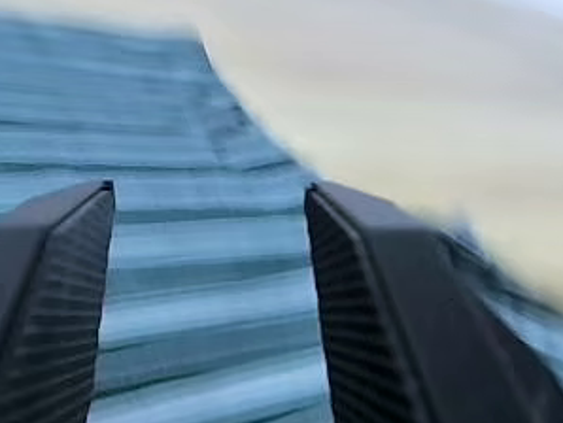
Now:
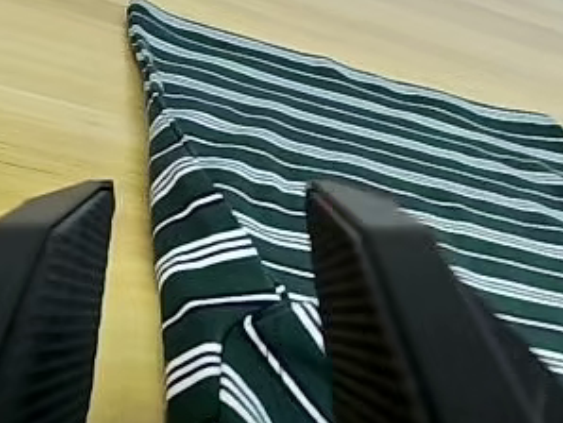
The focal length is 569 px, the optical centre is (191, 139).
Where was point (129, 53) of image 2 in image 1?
out of view
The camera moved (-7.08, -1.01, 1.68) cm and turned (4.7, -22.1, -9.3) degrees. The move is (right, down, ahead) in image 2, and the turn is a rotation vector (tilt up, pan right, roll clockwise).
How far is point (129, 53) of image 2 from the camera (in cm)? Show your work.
In image 1: out of view, so can't triangulate
Depth by eye ≈ 30.4 cm
